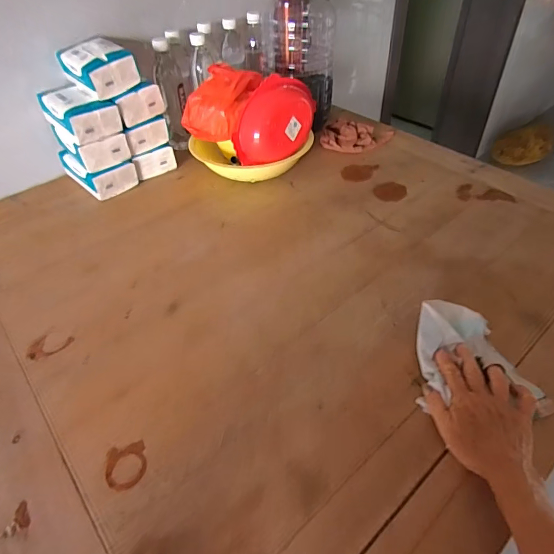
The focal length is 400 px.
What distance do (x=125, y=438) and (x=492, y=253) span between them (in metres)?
0.589

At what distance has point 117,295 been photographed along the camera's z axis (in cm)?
60.3

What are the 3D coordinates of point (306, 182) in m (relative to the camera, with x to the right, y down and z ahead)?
(0.060, -0.192, 0.806)

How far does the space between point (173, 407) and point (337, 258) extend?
1.090 ft

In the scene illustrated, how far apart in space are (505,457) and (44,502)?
449 millimetres

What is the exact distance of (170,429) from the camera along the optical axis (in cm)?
44.5

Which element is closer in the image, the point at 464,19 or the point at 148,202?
the point at 148,202

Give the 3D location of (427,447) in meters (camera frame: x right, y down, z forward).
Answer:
(0.160, 0.182, 0.424)

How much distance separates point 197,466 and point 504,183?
74.4cm

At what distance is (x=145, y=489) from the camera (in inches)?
15.90

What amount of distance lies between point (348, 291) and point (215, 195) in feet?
1.161

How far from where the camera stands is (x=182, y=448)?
0.429 metres

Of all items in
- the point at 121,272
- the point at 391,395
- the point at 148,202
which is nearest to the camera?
the point at 391,395

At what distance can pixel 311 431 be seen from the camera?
0.442 metres

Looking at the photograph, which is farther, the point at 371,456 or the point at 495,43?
the point at 495,43

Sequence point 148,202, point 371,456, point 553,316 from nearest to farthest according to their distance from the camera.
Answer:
1. point 371,456
2. point 553,316
3. point 148,202

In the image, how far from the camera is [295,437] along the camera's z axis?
43.6 cm

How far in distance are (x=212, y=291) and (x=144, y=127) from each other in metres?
0.394

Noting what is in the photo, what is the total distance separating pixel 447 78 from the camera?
2.194m

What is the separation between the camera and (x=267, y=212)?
0.732 m

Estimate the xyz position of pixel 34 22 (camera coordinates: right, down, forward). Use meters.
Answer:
(-0.501, -0.526, 0.821)

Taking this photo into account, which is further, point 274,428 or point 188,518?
point 274,428

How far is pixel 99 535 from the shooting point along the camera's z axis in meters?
0.375
